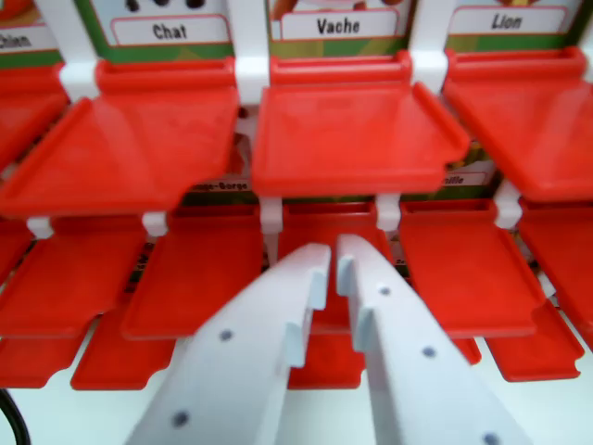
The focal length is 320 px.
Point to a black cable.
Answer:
(9, 417)

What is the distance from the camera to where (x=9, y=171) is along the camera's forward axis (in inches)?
3.00

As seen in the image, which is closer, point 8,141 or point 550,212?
point 8,141

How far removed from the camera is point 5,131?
0.159 feet

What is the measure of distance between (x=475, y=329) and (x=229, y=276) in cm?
5.4

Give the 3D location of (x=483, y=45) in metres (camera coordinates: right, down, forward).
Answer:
(0.035, -0.032, 0.062)

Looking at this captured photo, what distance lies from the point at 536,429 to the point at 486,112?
14.8 centimetres

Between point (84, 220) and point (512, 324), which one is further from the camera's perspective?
point (84, 220)

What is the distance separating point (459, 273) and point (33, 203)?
0.08m

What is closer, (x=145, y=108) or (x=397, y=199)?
(x=145, y=108)

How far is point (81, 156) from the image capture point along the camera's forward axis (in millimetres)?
45

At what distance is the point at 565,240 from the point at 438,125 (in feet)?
0.20

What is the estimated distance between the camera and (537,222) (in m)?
0.08

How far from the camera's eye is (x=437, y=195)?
0.09 metres

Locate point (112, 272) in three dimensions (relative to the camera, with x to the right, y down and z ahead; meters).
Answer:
(-0.045, 0.014, 0.077)

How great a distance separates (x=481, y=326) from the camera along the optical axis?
6.5 centimetres

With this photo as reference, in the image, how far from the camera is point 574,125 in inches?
1.77

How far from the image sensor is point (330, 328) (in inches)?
2.75
